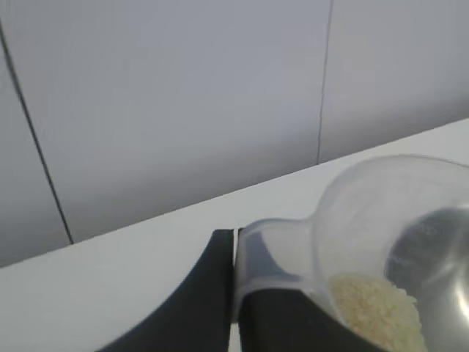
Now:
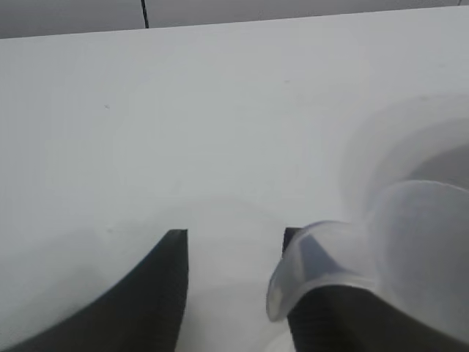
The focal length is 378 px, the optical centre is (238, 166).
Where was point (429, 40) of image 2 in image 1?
[303, 205]
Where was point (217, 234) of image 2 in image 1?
out of view
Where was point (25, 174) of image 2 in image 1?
out of view
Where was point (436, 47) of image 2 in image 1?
[308, 211]
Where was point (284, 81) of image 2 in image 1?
hidden
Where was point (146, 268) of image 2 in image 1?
on the gripper
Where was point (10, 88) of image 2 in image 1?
out of view
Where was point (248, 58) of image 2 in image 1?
[166, 252]
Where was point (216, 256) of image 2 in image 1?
out of view
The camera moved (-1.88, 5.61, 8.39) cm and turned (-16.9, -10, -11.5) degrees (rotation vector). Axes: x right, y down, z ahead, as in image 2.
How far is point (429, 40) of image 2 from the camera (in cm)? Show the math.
Match in image 1: (303, 205)
Lens distortion: small
Without the rotation = (303, 205) rotated by (16.9, 10, 11.5) degrees = (376, 112)
Shift in y = 112 - 40 = 72 px
Pixels from centre = 112 - 166 = -54 px
Depth = (focal length * move down - pixels from centre * move ahead) / shift = (378 * 5.61 - (-54) * 8.39) / 72 = (2120.58 - (-453.06)) / 72 = 2573.64 / 72 = 35.7 cm
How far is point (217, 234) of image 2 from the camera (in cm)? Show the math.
Match in image 1: out of view, so can't triangulate
Estimated depth: about 21.1 cm
